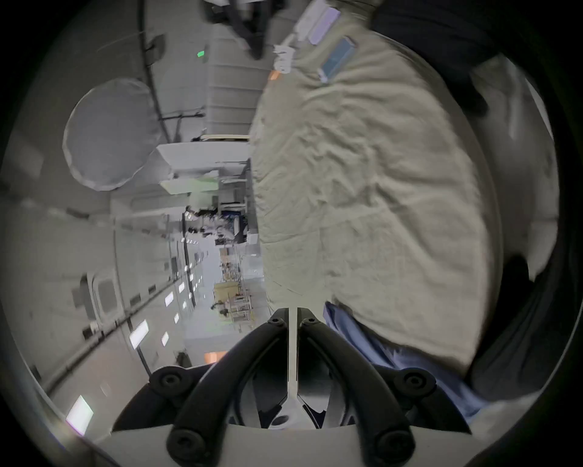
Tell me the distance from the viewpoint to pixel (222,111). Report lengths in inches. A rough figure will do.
Approximately 34 in
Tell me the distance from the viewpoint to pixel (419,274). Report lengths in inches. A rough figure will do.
Approximately 8 in
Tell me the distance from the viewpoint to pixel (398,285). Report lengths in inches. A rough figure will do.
Approximately 9 in
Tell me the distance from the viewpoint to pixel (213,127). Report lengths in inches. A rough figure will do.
Approximately 40 in
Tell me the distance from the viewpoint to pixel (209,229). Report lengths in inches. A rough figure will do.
Approximately 156 in
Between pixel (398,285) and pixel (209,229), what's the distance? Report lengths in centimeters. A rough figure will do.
Approximately 432 cm
